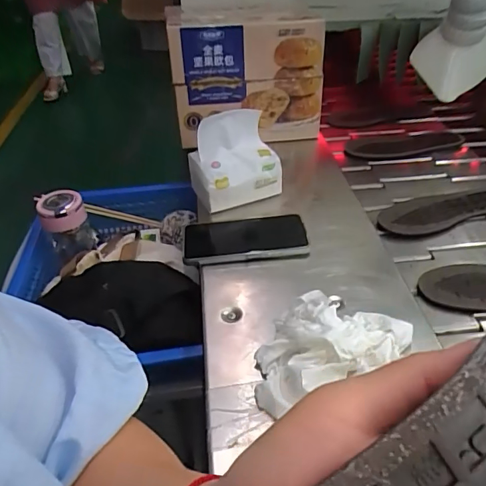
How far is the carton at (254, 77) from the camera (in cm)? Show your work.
Edge pixels: (171, 77), (323, 77)
Real span ≈ 27.8 cm
Span in the image = 323 - 171 = 152 px
Focal length ≈ 440 px
Distance = focal length · real span / span in the image = 440 · 27.8 / 152 = 80.5 cm
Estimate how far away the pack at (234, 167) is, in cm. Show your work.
Edge pixels: (219, 112), (245, 204)
Real span ≈ 14.4 cm
Span in the image = √((245 - 219)² + (204 - 112)²) = 96 px
Distance = focal length · real span / span in the image = 440 · 14.4 / 96 = 66.0 cm
